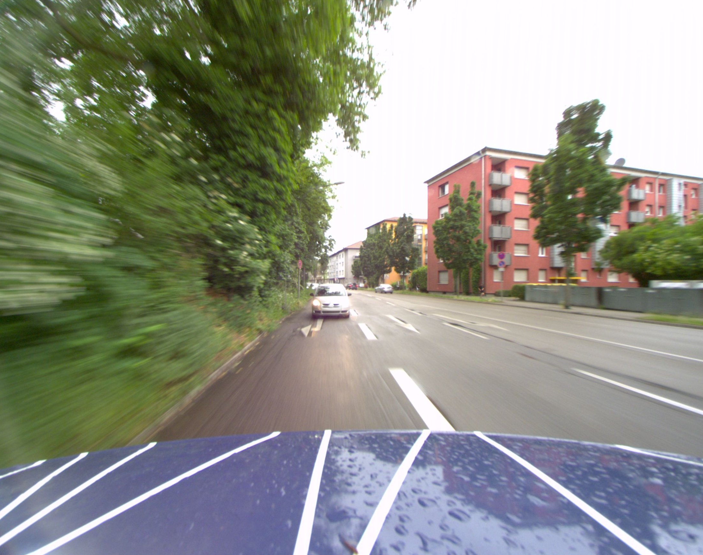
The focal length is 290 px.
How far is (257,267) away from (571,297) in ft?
59.0

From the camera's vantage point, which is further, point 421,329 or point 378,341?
point 421,329

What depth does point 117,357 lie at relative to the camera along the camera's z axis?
317 cm

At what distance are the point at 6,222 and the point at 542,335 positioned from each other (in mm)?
11723

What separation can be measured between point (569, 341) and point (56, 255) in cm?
1078

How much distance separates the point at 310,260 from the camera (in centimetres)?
3717

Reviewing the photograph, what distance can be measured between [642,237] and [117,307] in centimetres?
3192

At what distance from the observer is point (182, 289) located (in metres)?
4.73

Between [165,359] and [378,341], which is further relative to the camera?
[378,341]

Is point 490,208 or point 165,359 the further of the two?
point 490,208

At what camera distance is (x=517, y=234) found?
3251 cm

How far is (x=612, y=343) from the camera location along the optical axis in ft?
28.6

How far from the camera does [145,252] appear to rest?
187 inches

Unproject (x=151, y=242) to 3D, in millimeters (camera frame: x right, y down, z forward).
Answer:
(-3560, -627, 4922)

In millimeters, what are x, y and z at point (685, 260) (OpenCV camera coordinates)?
(21181, -1056, 20543)

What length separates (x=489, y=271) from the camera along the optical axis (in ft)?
102

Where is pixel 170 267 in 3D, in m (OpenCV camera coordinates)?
(-3.54, -0.19, 5.42)

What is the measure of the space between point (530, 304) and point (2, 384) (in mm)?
26149

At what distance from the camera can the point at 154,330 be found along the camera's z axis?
3569mm

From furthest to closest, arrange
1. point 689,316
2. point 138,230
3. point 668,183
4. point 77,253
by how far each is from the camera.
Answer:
point 668,183 > point 689,316 > point 138,230 > point 77,253

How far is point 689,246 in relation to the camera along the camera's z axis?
2071cm

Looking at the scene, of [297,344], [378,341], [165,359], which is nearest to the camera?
[165,359]

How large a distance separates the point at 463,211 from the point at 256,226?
76.8 ft
